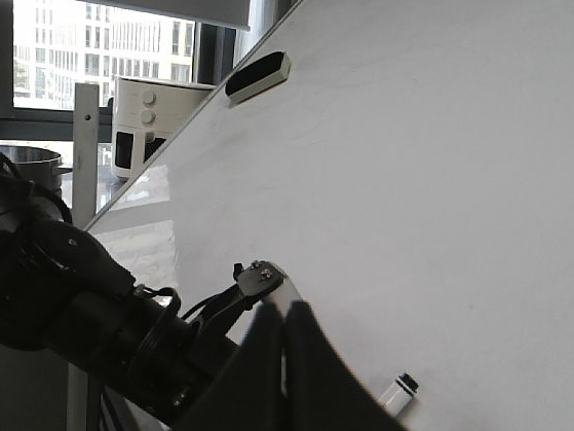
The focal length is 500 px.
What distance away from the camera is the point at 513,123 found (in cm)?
45.3

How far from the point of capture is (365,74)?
0.650 metres

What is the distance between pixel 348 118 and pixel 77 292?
1.345 feet

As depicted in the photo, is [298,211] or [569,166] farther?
[298,211]

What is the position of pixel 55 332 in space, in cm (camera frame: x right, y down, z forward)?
(-13.2, 6.7, 29.0)

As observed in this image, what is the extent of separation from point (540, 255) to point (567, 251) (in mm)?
17

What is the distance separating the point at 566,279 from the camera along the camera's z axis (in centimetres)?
35.0

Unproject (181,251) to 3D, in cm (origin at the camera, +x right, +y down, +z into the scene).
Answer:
(-13.6, 4.6, 64.8)

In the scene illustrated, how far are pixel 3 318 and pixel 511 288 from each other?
1.085 ft

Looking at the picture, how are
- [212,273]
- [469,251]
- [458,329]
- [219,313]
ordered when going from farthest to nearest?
[212,273] → [469,251] → [458,329] → [219,313]

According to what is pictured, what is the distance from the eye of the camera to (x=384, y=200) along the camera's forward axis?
492 millimetres

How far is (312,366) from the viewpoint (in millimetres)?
84

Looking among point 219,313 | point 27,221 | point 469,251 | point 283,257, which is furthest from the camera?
point 283,257

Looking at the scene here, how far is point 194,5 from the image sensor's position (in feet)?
4.936

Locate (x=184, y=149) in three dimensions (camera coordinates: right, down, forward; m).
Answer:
(-0.171, -0.109, 0.833)

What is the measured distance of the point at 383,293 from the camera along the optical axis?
0.430m

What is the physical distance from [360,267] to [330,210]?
0.294ft

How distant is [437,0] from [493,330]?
0.475 metres

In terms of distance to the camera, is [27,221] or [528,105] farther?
[528,105]

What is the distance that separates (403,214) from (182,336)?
0.248 meters

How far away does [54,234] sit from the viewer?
288 millimetres

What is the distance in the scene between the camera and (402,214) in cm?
46.8

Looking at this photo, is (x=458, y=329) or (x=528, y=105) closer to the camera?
(x=458, y=329)
